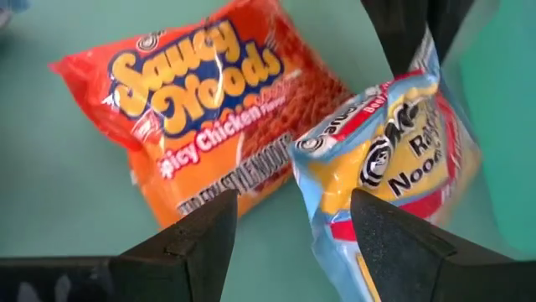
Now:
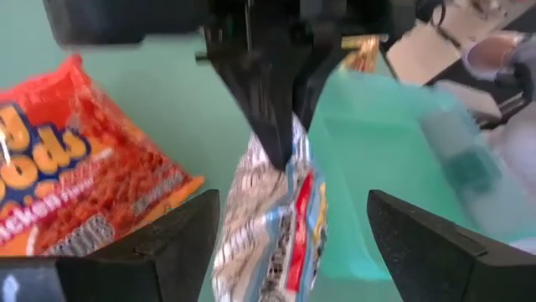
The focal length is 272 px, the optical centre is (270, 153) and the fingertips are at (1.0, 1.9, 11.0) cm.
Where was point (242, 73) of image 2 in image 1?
out of view
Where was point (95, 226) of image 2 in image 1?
[283, 143]
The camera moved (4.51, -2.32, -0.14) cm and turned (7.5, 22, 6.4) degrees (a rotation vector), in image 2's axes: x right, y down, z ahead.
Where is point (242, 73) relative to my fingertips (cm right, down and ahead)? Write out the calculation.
Match in image 1: out of view, so can't triangulate
Depth by eye ≈ 14.4 cm
Right of the camera = (x - centre x) · depth / focal length = (242 - 270) · 14.4 / 272 = -1.5 cm
Down from the camera = (y - centre y) · depth / focal length = (73 - 153) · 14.4 / 272 = -4.2 cm
Offset = (right, down, depth) - fingertips = (-1.5, -4.2, 14.4) - (1.0, 1.9, 11.0) = (-2.5, -6.1, 3.4) cm
Between the fingers? no
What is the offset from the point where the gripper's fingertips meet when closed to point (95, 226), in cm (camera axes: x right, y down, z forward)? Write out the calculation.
Match in image 1: (283, 143)
Lens distortion: small
With the camera's turn undone = (283, 143) rotated by (-7.5, -22, -6.4) degrees = (176, 184)
Parallax in x = 176 - 95 = 81 px
Pixels from centre = 176 - 270 = -94 px
Depth = (focal length · move right - pixels from centre · move ahead) / parallax = (272 · 4.51 - (-94) · (-0.14)) / 81 = (1226.72 - 13.16) / 81 = 1213.56 / 81 = 15.0 cm
Right of the camera ≈ -9.8 cm
Down from the camera ≈ 4.1 cm
Offset = (right, down, depth) - fingertips = (-9.8, 4.1, 15.0) - (1.0, 1.9, 11.0) = (-10.8, 2.2, 4.0) cm
Between the fingers? no
